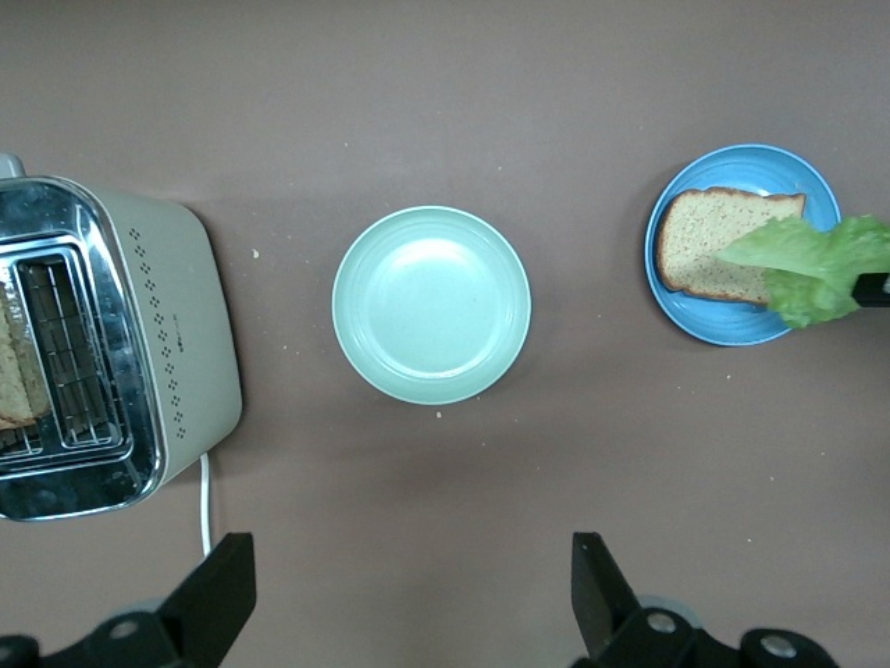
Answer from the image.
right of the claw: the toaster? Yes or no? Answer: No
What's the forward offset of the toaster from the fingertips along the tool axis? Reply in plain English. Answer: Ignoring sideways offset, the toaster is ahead of the fingertips along the gripper's axis by 221 mm.
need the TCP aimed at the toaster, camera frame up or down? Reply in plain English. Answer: To be aimed dead at the toaster, I should move in my camera view up.
